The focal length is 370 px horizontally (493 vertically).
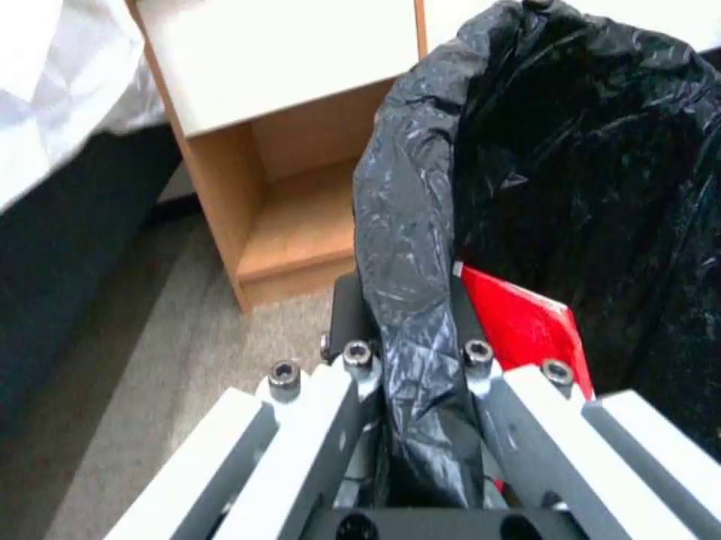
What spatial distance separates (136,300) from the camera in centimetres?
81.8

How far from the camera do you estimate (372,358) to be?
97 mm

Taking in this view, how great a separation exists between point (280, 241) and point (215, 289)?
185 mm

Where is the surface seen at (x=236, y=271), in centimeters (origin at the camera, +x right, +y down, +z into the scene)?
(-23.0, 0.3, 68.4)

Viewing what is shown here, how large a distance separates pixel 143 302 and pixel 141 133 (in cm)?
31.7

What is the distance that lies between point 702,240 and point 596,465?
180 mm

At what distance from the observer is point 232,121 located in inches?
21.75

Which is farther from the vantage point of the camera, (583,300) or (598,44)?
(583,300)

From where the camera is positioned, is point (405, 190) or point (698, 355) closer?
point (405, 190)

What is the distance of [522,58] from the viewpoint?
155 mm

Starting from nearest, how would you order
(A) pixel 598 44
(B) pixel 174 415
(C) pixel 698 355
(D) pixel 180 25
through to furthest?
(A) pixel 598 44 < (C) pixel 698 355 < (D) pixel 180 25 < (B) pixel 174 415

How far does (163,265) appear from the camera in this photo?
0.887m

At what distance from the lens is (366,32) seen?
0.499 m

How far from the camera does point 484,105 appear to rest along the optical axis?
15.7 cm

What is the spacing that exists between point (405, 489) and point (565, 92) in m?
0.155

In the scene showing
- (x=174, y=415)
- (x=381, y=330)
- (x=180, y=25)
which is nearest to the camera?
(x=381, y=330)

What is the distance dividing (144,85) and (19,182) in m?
0.250

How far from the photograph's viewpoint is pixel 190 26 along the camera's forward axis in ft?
1.612

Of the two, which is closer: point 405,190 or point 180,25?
point 405,190

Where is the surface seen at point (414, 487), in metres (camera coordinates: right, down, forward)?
(0.012, 0.036, 0.081)

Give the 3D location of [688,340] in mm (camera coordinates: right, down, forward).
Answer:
(174, 28, 192)

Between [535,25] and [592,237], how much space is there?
101mm

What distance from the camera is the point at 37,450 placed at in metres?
0.598
